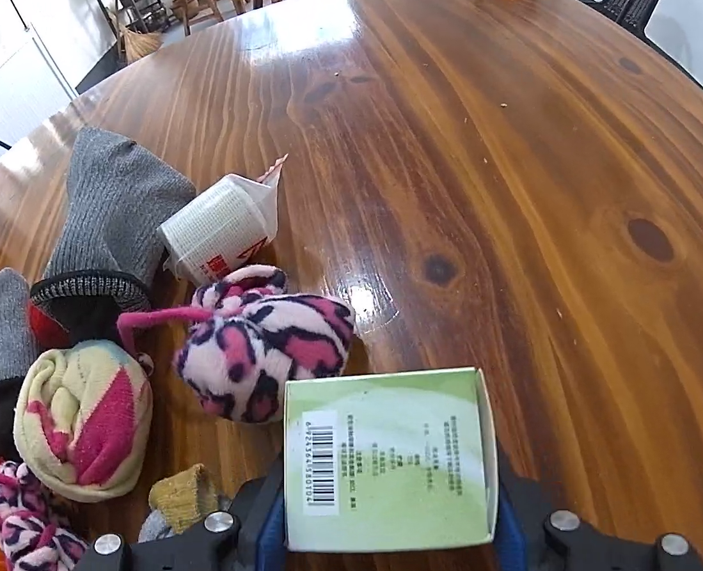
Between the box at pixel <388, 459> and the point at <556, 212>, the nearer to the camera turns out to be the box at pixel <388, 459>.
